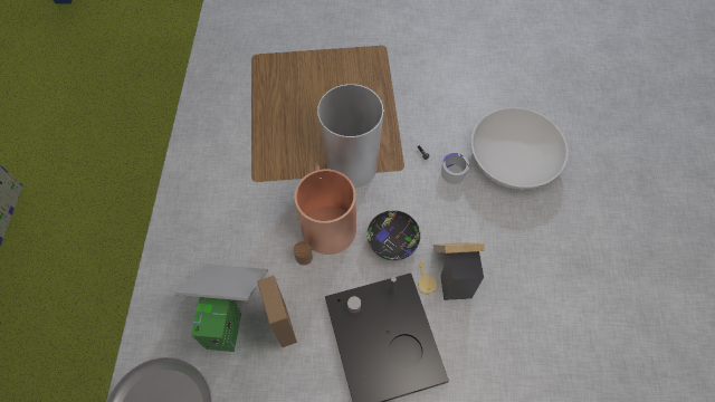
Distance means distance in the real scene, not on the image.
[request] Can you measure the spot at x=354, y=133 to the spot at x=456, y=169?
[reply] 17.8 centimeters
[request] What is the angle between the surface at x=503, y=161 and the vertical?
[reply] 90°
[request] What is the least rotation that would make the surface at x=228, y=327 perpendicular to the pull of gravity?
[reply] 88°
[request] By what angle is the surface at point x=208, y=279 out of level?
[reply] 51°
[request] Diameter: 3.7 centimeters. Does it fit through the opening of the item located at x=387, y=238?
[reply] yes
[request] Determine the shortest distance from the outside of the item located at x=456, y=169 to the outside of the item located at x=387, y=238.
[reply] 9.9 centimeters
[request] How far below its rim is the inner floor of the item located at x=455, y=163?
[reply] 2.7 centimeters
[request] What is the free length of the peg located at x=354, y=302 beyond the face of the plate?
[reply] 1.8 centimeters
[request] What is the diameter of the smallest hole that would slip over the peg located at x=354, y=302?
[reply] 1.9 centimeters
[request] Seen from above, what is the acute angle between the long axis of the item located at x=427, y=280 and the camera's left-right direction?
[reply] 87°
